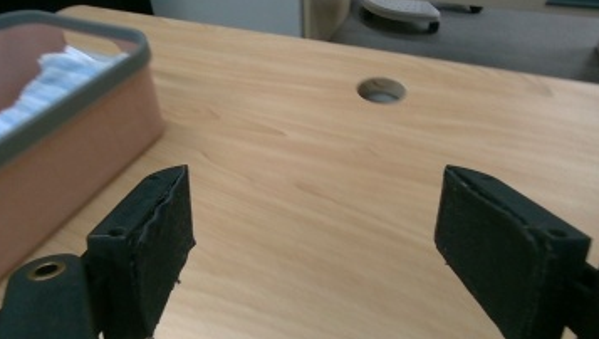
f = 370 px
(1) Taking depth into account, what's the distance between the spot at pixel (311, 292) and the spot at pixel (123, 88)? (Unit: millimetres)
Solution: A straight line from the spot at pixel (311, 292) to the spot at pixel (123, 88) would be 199 mm long.
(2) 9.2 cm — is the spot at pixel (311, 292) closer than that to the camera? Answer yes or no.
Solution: No
